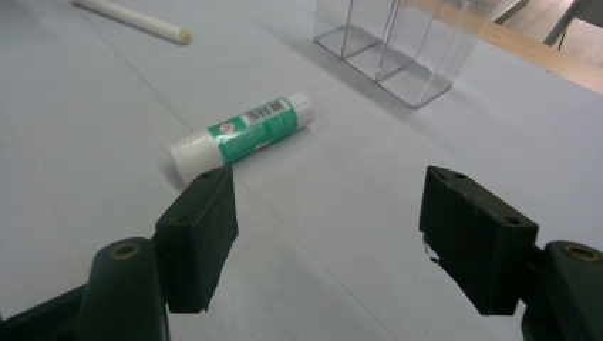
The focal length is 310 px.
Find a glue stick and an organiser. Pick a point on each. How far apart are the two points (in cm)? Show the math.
Glue stick: pixel (242, 134), depth ~ 18.9 cm
Organiser: pixel (398, 49), depth ~ 23.6 cm
Gap in the image plane ~ 13.2 cm
Depth gap = 23.6 - 18.9 = 4.7 cm
Straight-line distance = sqrt(gap in the image plane**2 + depth gap**2) = sqrt(13.2**2 + 4.7**2) = 14.0 cm
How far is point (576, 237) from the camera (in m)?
0.19
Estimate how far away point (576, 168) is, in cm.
22.1
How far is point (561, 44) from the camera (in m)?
1.52
